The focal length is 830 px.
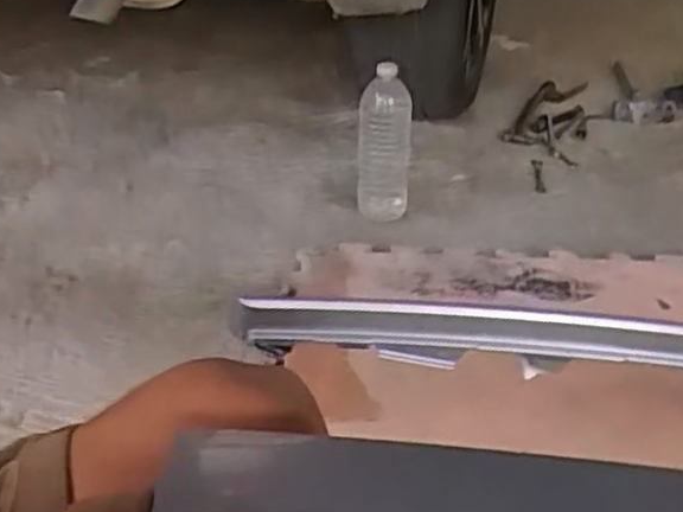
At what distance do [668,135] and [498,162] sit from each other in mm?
387

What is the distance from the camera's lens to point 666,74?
2110 mm

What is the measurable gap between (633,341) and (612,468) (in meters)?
0.133

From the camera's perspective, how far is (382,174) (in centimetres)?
134.7

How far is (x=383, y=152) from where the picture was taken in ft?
4.366

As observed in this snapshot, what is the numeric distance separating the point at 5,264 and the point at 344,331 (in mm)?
952

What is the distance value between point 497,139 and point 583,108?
10.99 inches

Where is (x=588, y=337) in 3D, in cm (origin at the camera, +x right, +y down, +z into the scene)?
(12.9, 4.2, 43.0)

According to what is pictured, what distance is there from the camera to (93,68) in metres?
1.969

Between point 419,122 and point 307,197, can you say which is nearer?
point 307,197

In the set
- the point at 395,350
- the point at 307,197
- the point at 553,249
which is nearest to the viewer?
the point at 395,350

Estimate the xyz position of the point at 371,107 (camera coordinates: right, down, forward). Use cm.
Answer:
(4.8, -23.5, 131.2)

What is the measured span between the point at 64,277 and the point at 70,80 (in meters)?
0.915

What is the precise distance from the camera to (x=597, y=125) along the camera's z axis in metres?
1.741

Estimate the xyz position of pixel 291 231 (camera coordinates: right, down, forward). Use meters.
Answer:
(-0.084, -0.041, 1.400)

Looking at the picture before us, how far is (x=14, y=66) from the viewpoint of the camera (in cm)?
196.7

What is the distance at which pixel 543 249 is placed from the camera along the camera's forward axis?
127.4 centimetres

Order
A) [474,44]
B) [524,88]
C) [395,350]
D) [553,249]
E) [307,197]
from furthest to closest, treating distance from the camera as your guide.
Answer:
[524,88] > [474,44] > [307,197] > [553,249] > [395,350]

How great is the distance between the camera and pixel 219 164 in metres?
1.552

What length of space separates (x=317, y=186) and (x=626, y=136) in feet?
2.216

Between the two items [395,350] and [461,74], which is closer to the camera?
[395,350]

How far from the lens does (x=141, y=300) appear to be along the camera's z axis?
1171 mm

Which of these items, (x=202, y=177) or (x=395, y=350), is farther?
(x=202, y=177)
